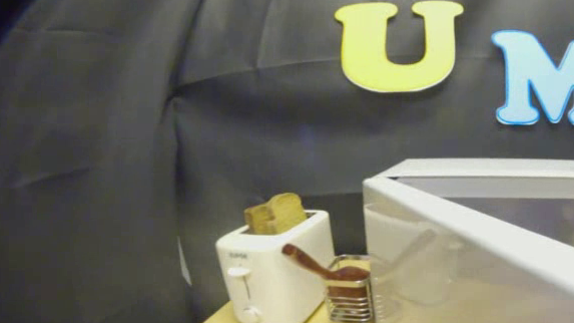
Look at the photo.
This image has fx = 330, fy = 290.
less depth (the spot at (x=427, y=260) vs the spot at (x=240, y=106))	spot at (x=427, y=260)
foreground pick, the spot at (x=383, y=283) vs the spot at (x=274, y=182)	spot at (x=383, y=283)
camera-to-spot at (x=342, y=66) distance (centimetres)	84.7
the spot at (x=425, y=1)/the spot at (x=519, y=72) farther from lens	spot at (x=425, y=1)
